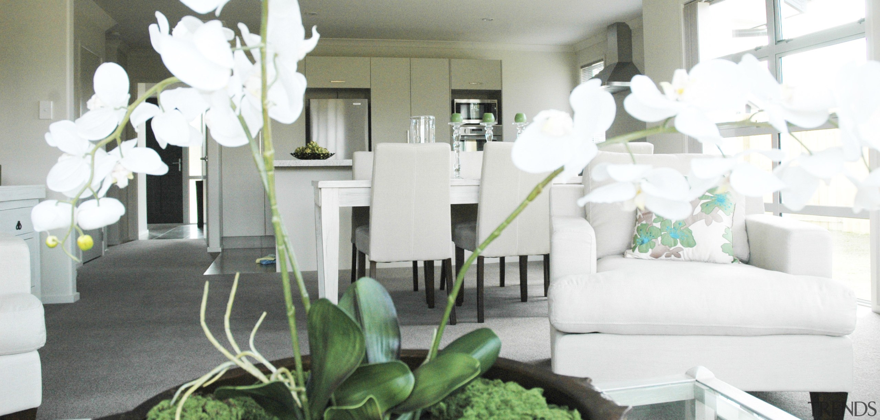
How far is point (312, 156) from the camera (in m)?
4.62
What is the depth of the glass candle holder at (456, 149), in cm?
383.8
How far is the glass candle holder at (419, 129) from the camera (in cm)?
364.6
